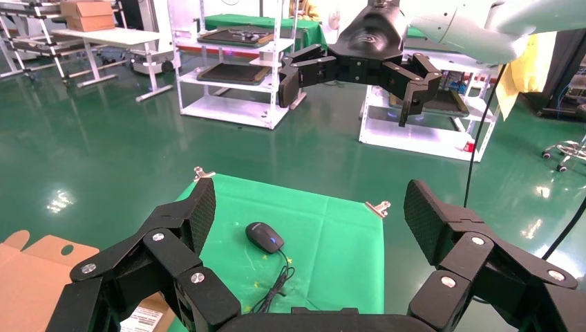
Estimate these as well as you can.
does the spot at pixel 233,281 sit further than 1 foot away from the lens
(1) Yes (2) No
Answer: (1)
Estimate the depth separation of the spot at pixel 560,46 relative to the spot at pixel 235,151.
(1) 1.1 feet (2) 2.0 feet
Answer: (2)
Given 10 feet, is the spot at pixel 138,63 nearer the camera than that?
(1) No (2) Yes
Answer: (1)
